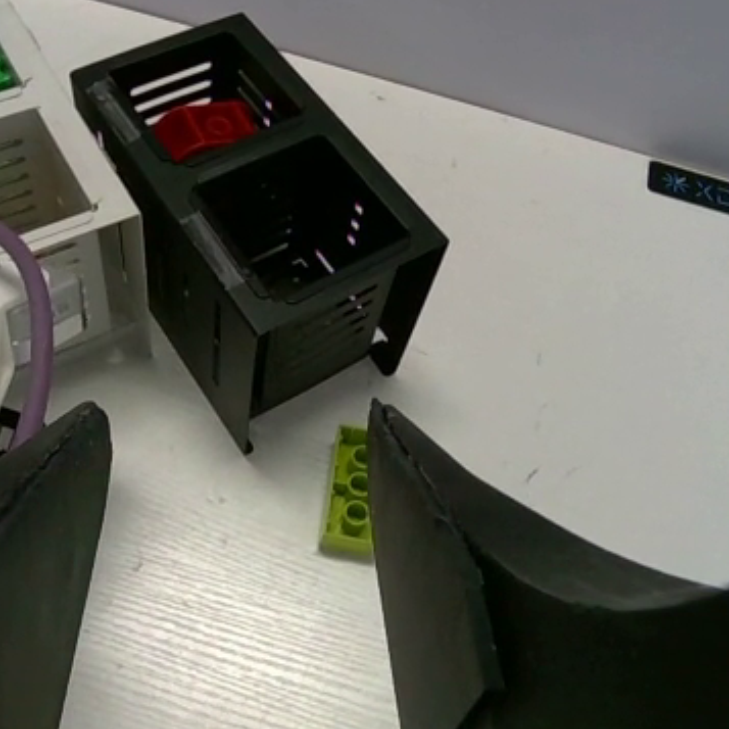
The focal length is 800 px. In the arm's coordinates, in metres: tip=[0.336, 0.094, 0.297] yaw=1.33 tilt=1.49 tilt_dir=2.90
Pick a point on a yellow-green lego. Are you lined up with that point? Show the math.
Yellow-green lego: at (348, 527)
Going straight down, the gripper lands at: (219, 704)
Error right in the picture: about 0.063 m
Error up in the picture: about 0.083 m
Picture right, in the arm's axes = (cos(yaw), sin(yaw)) = (cos(1.33), sin(1.33)) = (0.238, 0.971)
Picture up, in the arm's axes = (-sin(yaw), cos(yaw)) = (-0.971, 0.238)
Move = error right * picture right + error up * picture up = 0.063 * (0.238, 0.971) + 0.083 * (-0.971, 0.238) = (-0.066, 0.081) m
Goal = tip + move = (0.336, 0.094) + (-0.066, 0.081) = (0.270, 0.175) m
Distance to move = sqrt((-0.066)^2 + 0.081^2) = 0.104 m
Lined up (within 0.02 m)? 0.104 >= 0.02, so no
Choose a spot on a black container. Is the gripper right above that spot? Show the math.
Black container: at (295, 260)
Going straight down, the gripper lands at: (219, 704)
Error right in the picture: about 0.034 m
Error up in the picture: about 0.245 m
Picture right, in the arm's axes = (cos(yaw), sin(yaw)) = (cos(1.33), sin(1.33)) = (0.238, 0.971)
Picture up, in the arm's axes = (-sin(yaw), cos(yaw)) = (-0.971, 0.238)
Move = error right * picture right + error up * picture up = 0.034 * (0.238, 0.971) + 0.245 * (-0.971, 0.238) = (-0.230, 0.091) m
Goal = tip + move = (0.336, 0.094) + (-0.230, 0.091) = (0.106, 0.185) m
Distance to move = sqrt((-0.230)^2 + 0.091^2) = 0.247 m
Lined up (within 0.02 m)? 0.247 >= 0.02, so no
